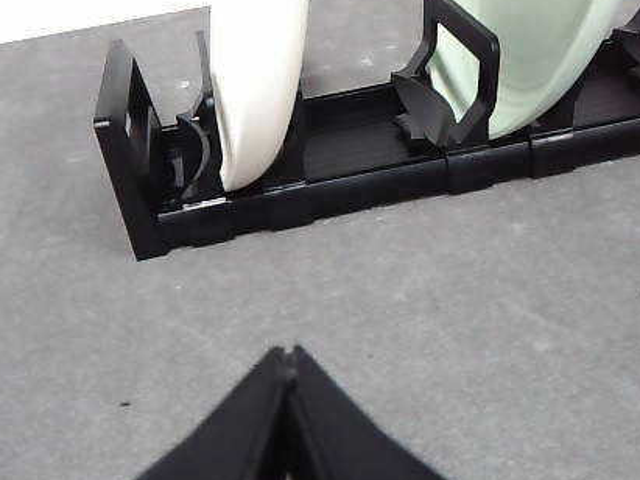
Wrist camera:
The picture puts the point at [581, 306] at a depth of 29.9 centimeters.
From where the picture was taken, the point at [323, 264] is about 34.1 centimeters away.
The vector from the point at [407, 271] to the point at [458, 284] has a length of 2.5 centimeters.
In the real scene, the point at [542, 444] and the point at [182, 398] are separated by 13.4 centimeters, point to point.
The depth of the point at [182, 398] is 28.1 centimeters.
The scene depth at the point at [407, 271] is 33.0 centimeters.
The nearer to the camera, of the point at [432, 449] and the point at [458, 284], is the point at [432, 449].
